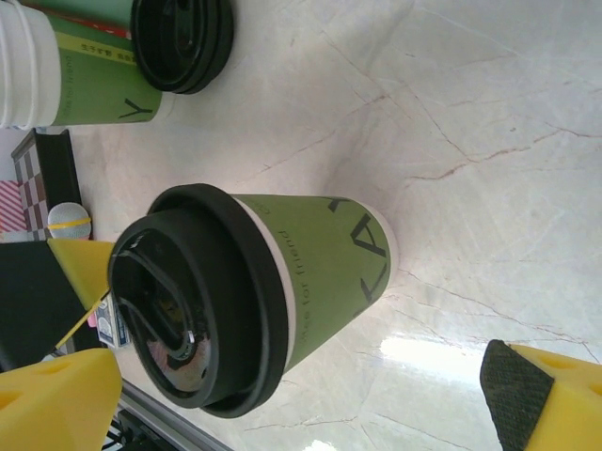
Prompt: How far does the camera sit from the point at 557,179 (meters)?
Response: 0.147

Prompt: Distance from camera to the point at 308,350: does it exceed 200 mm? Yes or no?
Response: No.

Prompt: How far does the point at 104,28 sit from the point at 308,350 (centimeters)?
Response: 29.8

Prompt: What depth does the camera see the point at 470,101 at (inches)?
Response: 6.5

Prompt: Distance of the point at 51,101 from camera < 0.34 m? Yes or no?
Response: Yes.

